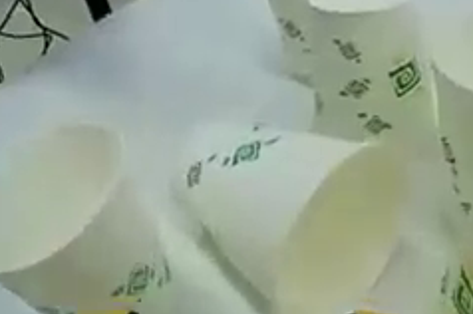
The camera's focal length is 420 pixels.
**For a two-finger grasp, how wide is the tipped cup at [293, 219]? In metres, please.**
0.065 m.

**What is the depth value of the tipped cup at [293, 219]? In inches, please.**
4.9 in.

